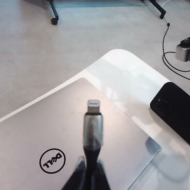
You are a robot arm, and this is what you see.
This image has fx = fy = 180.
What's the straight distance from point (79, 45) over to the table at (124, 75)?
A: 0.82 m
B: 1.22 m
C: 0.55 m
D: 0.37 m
B: 1.22 m
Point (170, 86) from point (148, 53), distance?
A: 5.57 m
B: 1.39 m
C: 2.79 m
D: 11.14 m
B: 1.39 m
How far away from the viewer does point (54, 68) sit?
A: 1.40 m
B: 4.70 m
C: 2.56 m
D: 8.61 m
A: 1.40 m
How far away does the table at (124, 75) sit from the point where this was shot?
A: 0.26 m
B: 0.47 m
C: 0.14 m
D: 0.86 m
B: 0.47 m
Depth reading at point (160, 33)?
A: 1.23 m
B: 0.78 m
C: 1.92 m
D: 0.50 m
C: 1.92 m
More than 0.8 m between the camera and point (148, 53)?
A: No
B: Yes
B: Yes
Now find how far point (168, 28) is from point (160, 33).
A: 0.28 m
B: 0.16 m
B: 0.16 m
